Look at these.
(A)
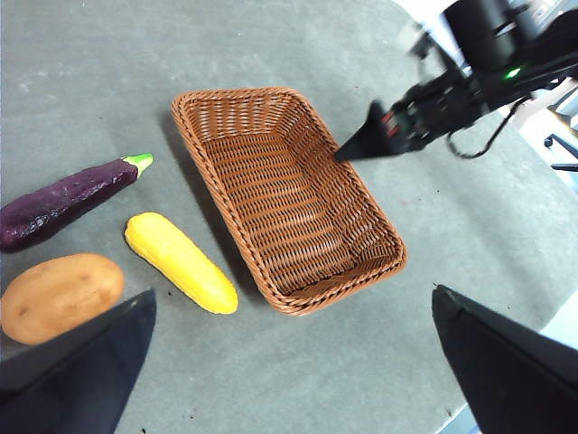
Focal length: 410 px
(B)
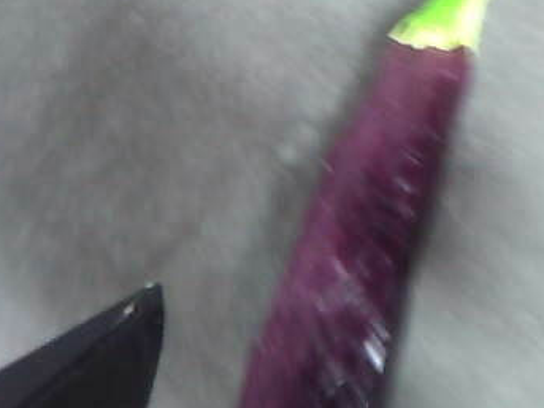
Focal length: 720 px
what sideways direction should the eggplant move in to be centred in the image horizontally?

left

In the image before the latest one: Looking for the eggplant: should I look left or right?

left

